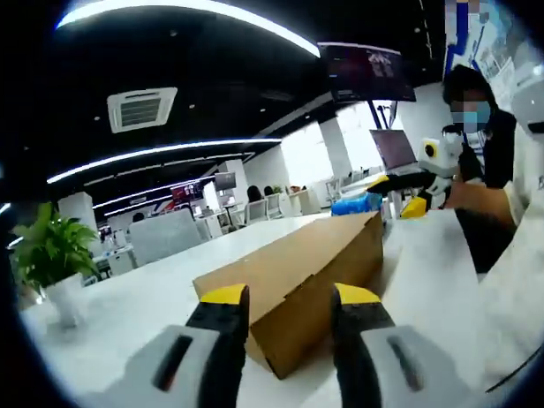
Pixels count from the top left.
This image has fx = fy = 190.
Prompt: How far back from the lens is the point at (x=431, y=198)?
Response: 21.6 centimeters.

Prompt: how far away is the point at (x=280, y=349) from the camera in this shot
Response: 13.1 centimeters.

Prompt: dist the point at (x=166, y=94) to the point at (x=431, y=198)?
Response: 262.0 centimeters.

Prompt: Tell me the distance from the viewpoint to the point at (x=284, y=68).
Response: 253.8 centimeters.

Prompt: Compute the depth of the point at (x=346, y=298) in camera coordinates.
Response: 8.7 centimeters.

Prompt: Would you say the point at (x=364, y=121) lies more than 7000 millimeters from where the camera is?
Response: No.

